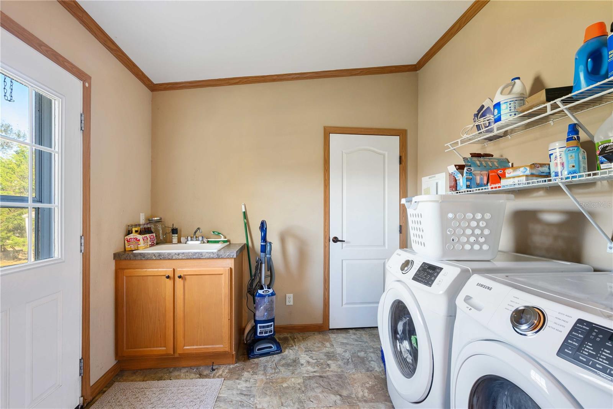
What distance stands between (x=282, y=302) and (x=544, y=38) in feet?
8.83

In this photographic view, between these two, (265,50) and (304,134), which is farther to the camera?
(304,134)

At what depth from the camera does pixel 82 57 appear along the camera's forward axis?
1.68 m

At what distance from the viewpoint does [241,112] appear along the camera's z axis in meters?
2.68

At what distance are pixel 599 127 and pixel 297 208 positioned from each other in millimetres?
2093

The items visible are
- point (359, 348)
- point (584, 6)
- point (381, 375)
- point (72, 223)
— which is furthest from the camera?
point (359, 348)

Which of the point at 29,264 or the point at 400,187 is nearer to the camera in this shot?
the point at 29,264

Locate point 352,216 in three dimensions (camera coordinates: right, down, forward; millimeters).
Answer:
(466, 119, 2744)

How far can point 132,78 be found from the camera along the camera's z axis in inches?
89.1

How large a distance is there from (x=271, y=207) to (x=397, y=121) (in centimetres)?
158

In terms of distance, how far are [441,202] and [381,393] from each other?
138cm

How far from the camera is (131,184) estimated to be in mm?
2238

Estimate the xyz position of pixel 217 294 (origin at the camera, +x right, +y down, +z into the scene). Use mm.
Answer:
(-685, 693, 2074)

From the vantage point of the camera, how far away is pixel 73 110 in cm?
160

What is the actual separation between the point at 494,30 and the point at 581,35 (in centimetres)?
64

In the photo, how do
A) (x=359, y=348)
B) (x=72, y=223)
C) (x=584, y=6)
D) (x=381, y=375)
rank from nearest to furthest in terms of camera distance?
(x=584, y=6)
(x=72, y=223)
(x=381, y=375)
(x=359, y=348)

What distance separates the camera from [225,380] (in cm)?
194

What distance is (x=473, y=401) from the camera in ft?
2.96

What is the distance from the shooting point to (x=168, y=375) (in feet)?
6.60

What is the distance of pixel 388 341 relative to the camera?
4.98 feet

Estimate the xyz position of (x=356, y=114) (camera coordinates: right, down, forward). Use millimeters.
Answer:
(510, -924, 2775)

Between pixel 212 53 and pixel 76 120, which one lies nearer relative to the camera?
pixel 76 120

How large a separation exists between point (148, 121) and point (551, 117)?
297 cm
